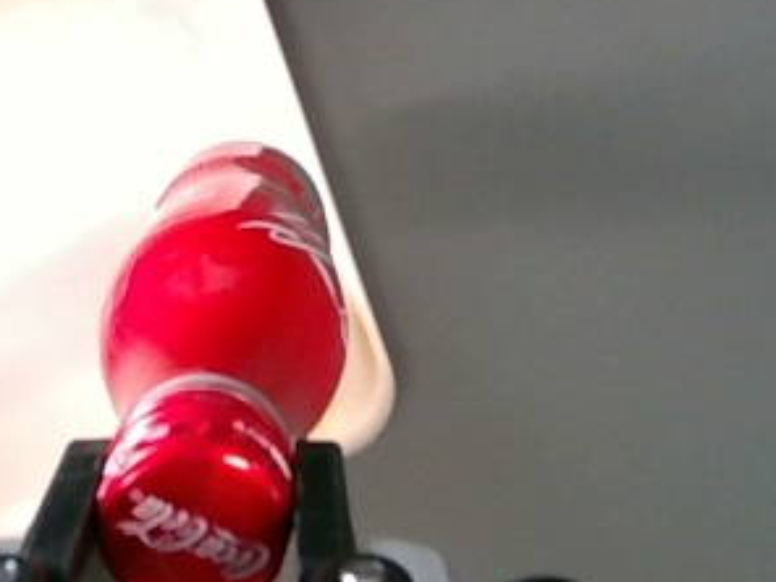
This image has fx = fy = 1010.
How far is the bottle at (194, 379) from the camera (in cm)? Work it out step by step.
Actual size ≈ 4.2 cm
Endpoints: (105, 376), (338, 384)
Apparent size = √((338 - 105)² + (384 - 376)²) = 233 px
Distance from the camera = focal length × actual size / apparent size = 1010 × 4.2 / 233 = 18.2 cm
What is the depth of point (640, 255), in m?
0.419
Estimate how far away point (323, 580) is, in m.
0.108
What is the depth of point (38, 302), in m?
0.438
